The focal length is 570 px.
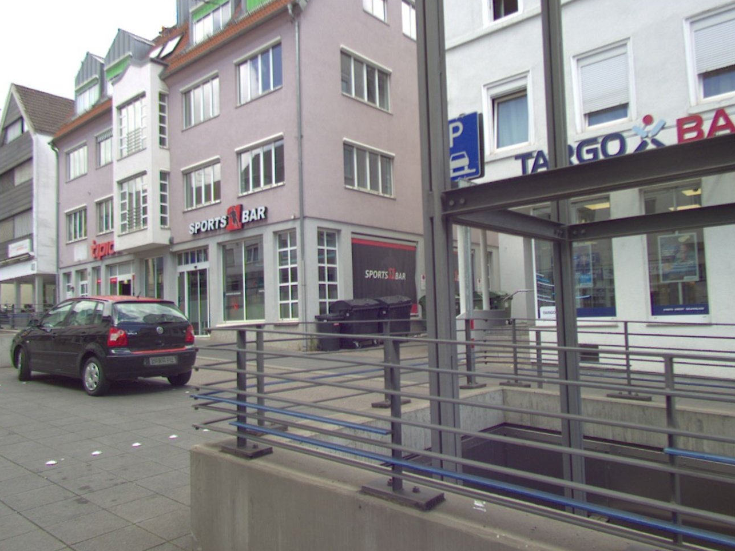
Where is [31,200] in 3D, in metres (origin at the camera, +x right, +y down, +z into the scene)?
(-18.37, -3.98, 30.51)

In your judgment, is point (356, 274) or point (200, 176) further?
point (200, 176)

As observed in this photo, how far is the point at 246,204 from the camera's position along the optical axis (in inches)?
734

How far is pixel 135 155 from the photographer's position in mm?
21850

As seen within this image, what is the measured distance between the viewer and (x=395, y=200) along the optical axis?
20371 mm

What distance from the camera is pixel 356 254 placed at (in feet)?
61.3

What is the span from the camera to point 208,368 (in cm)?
1245

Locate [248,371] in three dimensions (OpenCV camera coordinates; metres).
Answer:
(-2.56, 2.00, 12.11)

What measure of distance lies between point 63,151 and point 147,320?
23.7m

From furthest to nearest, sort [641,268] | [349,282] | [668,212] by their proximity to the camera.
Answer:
[349,282] > [641,268] > [668,212]

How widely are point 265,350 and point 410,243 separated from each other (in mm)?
7117

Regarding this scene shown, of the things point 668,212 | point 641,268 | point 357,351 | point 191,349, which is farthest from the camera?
point 357,351

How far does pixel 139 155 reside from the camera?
2167 cm

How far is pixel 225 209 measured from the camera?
19346 mm

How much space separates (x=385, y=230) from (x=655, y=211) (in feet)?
52.5

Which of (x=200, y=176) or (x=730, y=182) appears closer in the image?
(x=730, y=182)

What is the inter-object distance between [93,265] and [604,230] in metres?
25.9

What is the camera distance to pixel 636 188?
1106cm

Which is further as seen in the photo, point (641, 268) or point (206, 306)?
point (206, 306)

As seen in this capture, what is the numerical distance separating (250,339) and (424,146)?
635 inches

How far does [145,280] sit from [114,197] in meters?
3.52

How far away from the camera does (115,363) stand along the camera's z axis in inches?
315

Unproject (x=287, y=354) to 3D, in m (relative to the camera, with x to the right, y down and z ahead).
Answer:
(-2.24, 2.13, 15.76)
